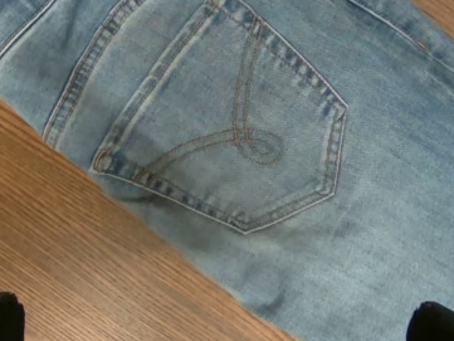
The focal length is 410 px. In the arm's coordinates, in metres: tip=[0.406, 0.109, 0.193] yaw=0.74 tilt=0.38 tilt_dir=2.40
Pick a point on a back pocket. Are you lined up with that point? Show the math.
Back pocket: pixel (230, 108)
Where the gripper would land: (227, 198)
Gap right in the picture ≈ 0.001 m
Gap up in the picture ≈ 0.062 m
Picture right, in the arm's axes = (cos(yaw), sin(yaw)) = (cos(0.74), sin(0.74)) = (0.738, 0.674)
Picture up, in the arm's axes = (-sin(yaw), cos(yaw)) = (-0.674, 0.738)
Move = gap right · picture right + gap up · picture up = 0.001 · (0.738, 0.674) + 0.062 · (-0.674, 0.738) = (-0.041, 0.046) m
Target = tip + move = (0.406, 0.109) + (-0.041, 0.046) = (0.365, 0.155) m
Distance to move = √((-0.041)² + 0.046²) = 0.062 m
Lined up (within 0.02 m)? 0.062 ≥ 0.02, so no
